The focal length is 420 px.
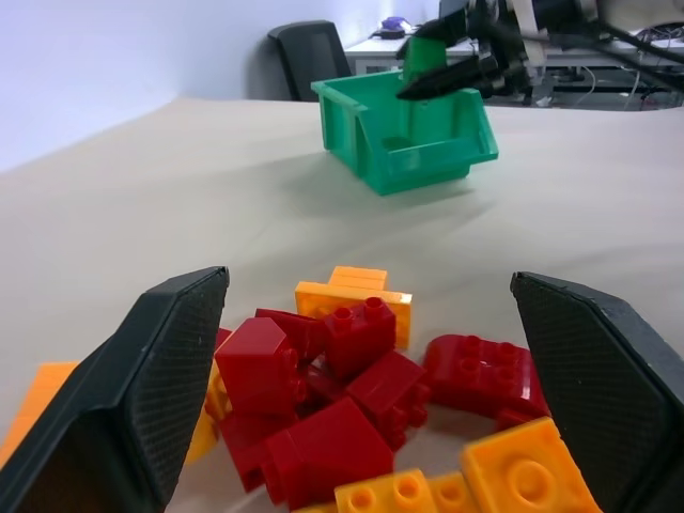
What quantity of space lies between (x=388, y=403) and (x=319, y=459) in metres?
0.035

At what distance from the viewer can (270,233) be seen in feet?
1.141

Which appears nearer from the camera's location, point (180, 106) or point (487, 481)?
point (487, 481)

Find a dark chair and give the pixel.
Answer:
[310, 59]

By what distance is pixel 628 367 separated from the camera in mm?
64

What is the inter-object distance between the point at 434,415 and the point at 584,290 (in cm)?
12.4

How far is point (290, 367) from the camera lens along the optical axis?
0.177 m

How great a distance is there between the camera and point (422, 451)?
17.1 cm

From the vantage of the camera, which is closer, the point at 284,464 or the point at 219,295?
the point at 219,295

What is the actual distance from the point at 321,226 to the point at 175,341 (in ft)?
0.942

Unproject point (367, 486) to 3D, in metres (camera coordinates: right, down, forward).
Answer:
(0.008, 0.070, 0.129)

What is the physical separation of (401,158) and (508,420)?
0.878ft

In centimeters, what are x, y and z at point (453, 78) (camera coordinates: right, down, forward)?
(8.9, -14.4, 33.5)

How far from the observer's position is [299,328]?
19.6 cm

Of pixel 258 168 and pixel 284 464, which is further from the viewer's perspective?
pixel 258 168

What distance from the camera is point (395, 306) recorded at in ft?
0.707

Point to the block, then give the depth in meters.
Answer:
[424, 52], 0.356 meters

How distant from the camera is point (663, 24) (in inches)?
10.83

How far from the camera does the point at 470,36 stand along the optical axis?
1.018 ft
